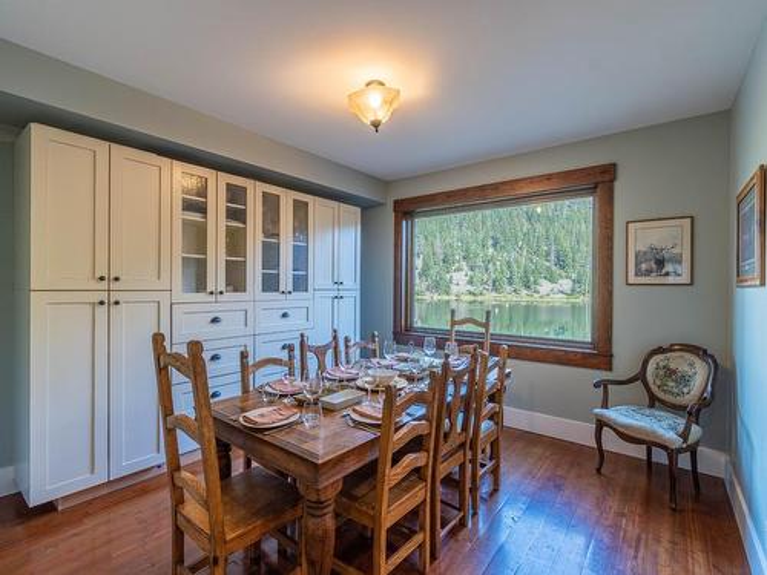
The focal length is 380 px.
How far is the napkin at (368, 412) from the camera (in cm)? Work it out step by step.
Endpoints: (350, 409), (382, 414)
Real span ≈ 14.8 cm
Span in the image = sqrt((382 - 350)^2 + (414 - 409)^2) = 32 px
Distance from the camera = focal length * real span / span in the image = 380 * 14.8 / 32 = 175.8 cm
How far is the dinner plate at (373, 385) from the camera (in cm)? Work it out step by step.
Endpoints: (355, 383), (407, 383)
Real span ≈ 30.0 cm
Span in the image = 407 - 355 = 52 px
Distance from the camera = focal length * real span / span in the image = 380 * 30.0 / 52 = 219.2 cm
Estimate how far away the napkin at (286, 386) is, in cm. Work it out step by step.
Endpoints: (265, 387), (302, 386)
Real span ≈ 20.7 cm
Span in the image = sqrt((302 - 265)^2 + (387 - 386)^2) = 37 px
Distance from the camera = focal length * real span / span in the image = 380 * 20.7 / 37 = 212.6 cm
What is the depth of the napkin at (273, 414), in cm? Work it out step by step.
Endpoints: (239, 420), (298, 410)
Real span ≈ 26.3 cm
Span in the image = sqrt((298 - 239)^2 + (420 - 410)^2) = 60 px
Distance from the camera = focal length * real span / span in the image = 380 * 26.3 / 60 = 166.6 cm
